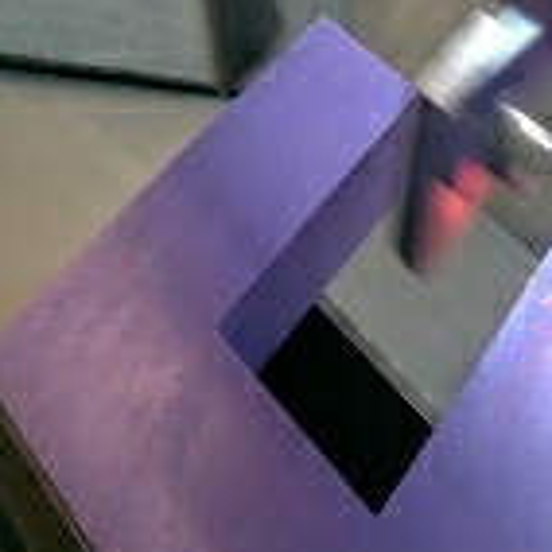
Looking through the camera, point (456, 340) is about 31.7 cm away.
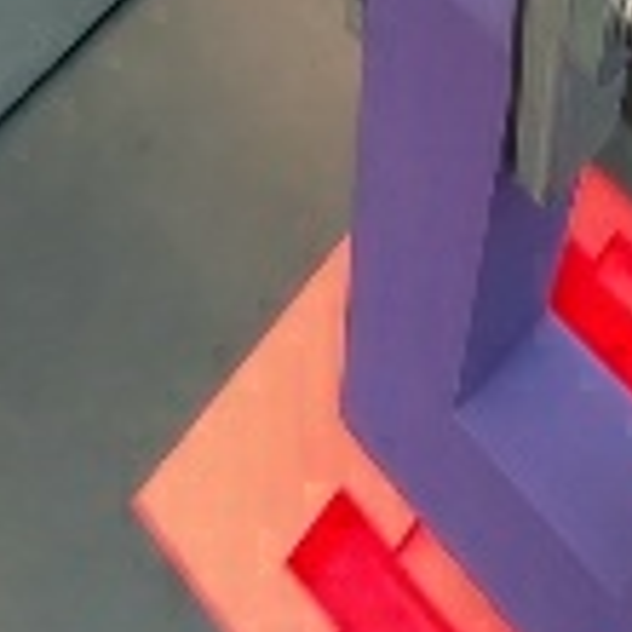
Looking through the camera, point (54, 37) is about 54.4 cm away.
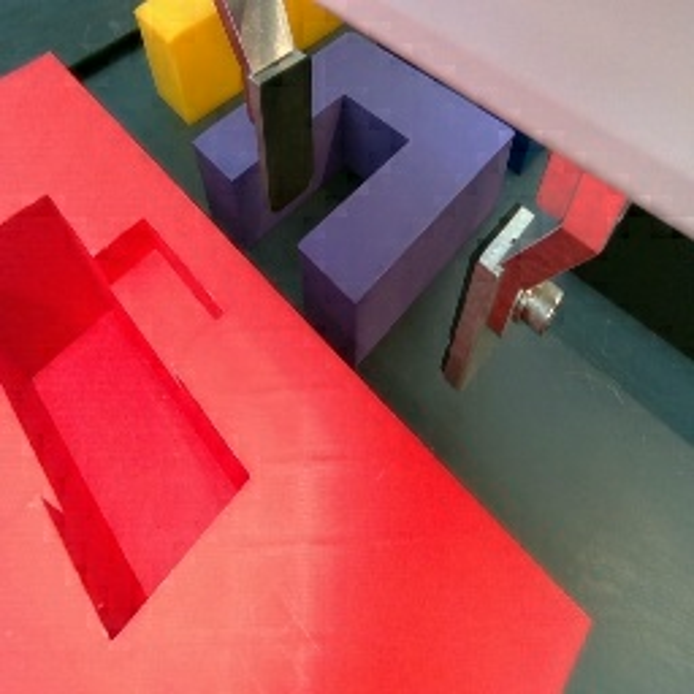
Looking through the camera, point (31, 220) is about 13.4 cm away.
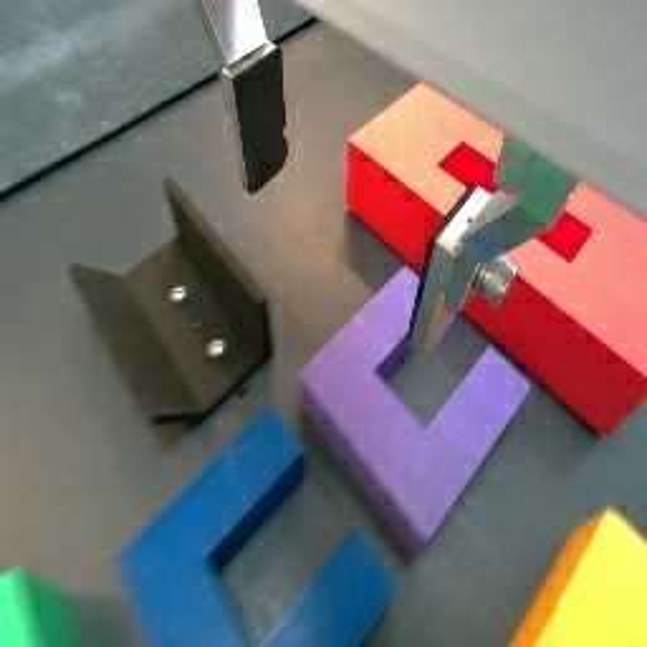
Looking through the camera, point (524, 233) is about 9.9 cm away.
